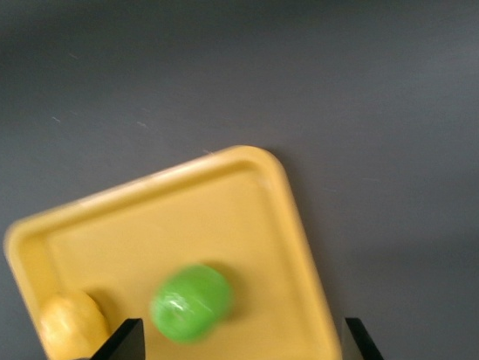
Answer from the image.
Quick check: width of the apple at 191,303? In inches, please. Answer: 3 in
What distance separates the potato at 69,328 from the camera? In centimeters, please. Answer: 35 cm
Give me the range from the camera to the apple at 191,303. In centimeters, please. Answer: 31 cm
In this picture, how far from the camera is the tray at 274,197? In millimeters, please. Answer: 329 mm
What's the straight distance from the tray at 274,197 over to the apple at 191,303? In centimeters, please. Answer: 13 cm
